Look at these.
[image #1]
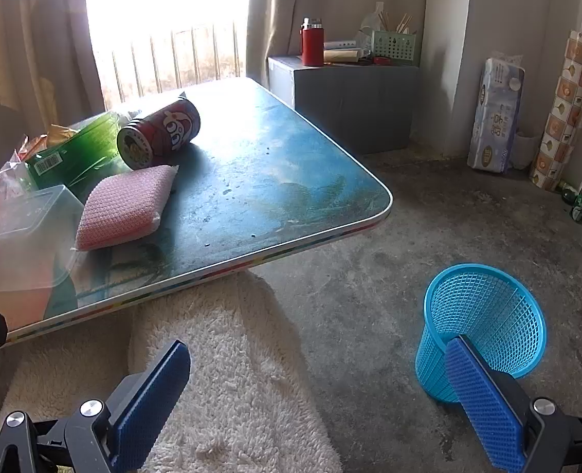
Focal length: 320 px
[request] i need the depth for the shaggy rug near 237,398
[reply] Along the camera's viewing axis, the shaggy rug near 237,398 is 17.2 cm out.
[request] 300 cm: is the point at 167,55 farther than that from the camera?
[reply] No.
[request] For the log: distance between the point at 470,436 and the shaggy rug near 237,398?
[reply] Going straight from the point at 470,436 to the shaggy rug near 237,398 covers 60.1 cm.
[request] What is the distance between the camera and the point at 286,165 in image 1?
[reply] Relative to the camera, the point at 286,165 in image 1 sits at a depth of 33.6 cm.
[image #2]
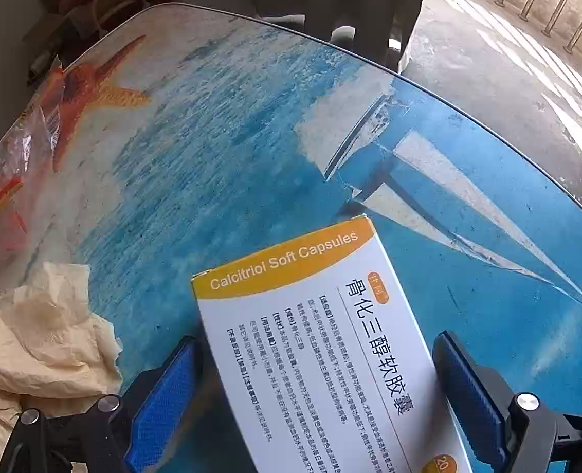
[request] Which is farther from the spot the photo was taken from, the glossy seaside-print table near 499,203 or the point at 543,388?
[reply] Comparing the glossy seaside-print table near 499,203 with the point at 543,388, the object at greater depth is the glossy seaside-print table near 499,203.
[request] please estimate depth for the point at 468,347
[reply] The estimated depth of the point at 468,347 from the camera is 12.7 cm.
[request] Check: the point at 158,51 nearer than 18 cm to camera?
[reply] No.
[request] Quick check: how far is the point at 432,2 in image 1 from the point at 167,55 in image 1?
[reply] Straight-line distance, the point at 432,2 in image 1 to the point at 167,55 in image 1: 176.8 cm.
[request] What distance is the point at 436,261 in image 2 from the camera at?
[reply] The point at 436,261 in image 2 has a depth from the camera of 14.2 cm.
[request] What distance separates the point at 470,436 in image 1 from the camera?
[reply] The estimated depth of the point at 470,436 in image 1 from the camera is 48.5 cm.
